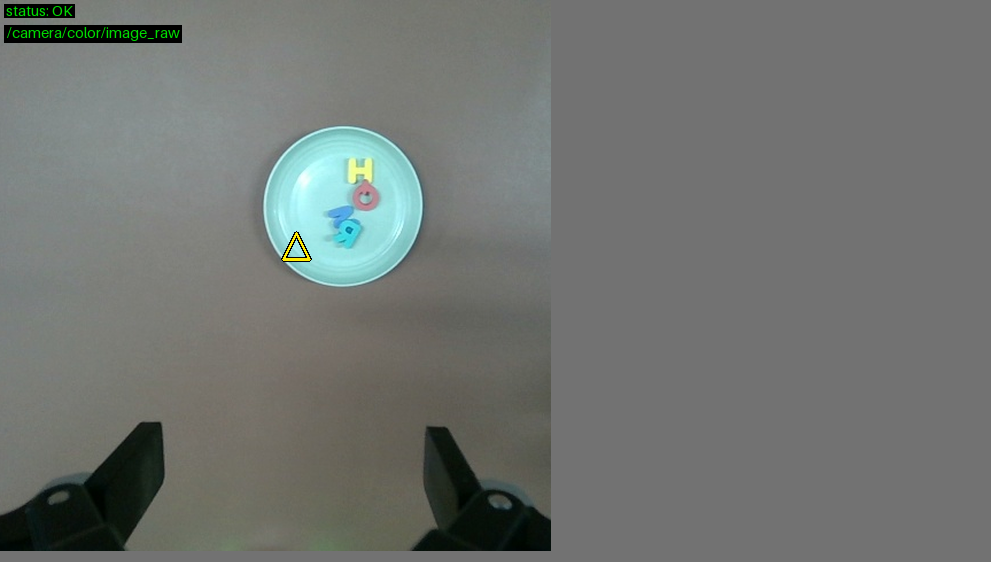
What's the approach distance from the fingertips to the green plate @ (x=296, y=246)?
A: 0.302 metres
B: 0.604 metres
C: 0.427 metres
C: 0.427 metres
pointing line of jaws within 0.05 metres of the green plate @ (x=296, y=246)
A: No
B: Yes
A: No
